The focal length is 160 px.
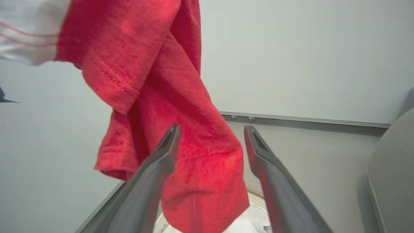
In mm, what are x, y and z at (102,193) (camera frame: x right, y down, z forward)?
(-377, 280, 560)

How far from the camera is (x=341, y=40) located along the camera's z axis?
0.483 meters

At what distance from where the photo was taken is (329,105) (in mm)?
609

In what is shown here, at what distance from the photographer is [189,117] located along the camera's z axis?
13.9 centimetres

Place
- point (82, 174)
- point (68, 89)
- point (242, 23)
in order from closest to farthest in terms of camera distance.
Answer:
point (68, 89)
point (82, 174)
point (242, 23)

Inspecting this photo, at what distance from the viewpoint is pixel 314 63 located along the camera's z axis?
55.0cm

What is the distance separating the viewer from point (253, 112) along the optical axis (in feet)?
2.544

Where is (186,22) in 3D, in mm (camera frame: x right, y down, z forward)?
(-16, -72, 122)

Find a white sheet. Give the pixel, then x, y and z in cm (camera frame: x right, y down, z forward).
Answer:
(249, 223), at (9.9, 25.1, 36.5)

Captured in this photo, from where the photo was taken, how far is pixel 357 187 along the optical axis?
0.486 m

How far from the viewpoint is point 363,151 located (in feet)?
1.895

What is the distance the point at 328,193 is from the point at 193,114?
1.935ft

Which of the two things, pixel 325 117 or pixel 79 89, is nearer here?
pixel 79 89

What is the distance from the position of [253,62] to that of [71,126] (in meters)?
0.665

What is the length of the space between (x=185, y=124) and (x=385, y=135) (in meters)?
0.504

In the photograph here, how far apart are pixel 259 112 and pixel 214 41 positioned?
0.380 metres

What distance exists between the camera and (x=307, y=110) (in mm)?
655

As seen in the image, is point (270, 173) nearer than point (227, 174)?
Yes
